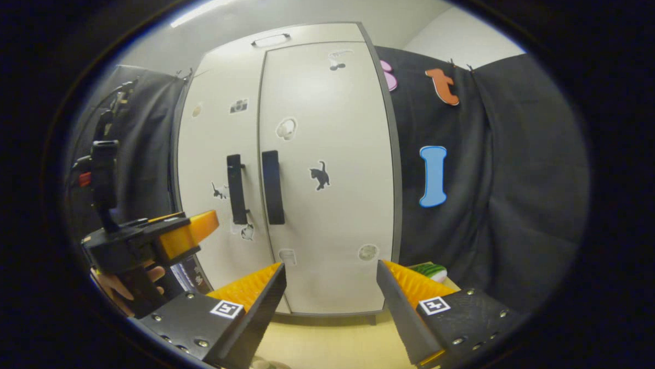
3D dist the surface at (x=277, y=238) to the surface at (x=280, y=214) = 7.6 cm
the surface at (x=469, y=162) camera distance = 57.5 cm
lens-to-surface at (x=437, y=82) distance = 56.4 cm
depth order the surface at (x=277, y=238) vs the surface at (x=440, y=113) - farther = the surface at (x=440, y=113)
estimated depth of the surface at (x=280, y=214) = 28.8 cm
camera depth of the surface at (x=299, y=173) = 31.1 cm
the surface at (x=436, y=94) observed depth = 57.2 cm
